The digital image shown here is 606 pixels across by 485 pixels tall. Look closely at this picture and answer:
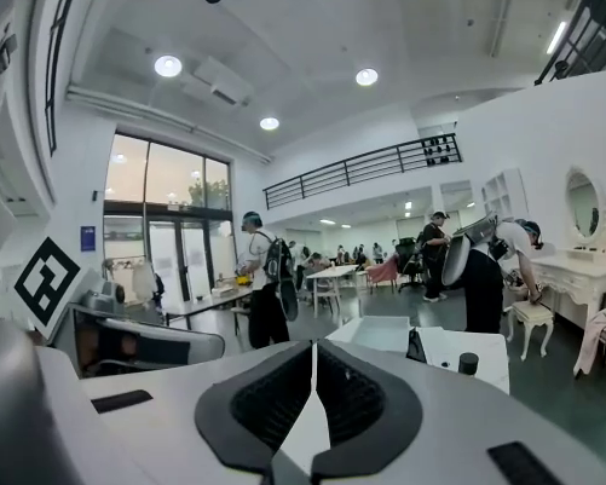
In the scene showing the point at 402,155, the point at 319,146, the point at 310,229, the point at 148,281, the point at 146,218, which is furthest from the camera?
the point at 310,229

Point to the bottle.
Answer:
[469, 364]

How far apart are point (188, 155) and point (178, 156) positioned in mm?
324

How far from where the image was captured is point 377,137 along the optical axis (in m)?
4.536

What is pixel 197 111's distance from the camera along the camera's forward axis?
13.239 ft

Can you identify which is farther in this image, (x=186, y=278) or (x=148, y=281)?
(x=186, y=278)

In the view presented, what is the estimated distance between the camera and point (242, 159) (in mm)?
5805

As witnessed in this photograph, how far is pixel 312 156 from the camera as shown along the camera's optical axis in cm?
549.3

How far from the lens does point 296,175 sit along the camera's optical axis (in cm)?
573.7

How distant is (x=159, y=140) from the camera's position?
3770 mm

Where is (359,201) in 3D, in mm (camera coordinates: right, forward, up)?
(1541, 4799, 1132)

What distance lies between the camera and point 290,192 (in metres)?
5.838

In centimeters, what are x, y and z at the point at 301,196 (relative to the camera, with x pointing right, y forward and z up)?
(-4.1, 564.1, 143.9)

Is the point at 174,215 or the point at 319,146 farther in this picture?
the point at 319,146

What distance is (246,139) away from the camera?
5.538 m

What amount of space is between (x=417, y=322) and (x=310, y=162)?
5158 millimetres

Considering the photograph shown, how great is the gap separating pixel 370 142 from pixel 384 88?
1570mm

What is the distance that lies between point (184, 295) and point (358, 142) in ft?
20.304
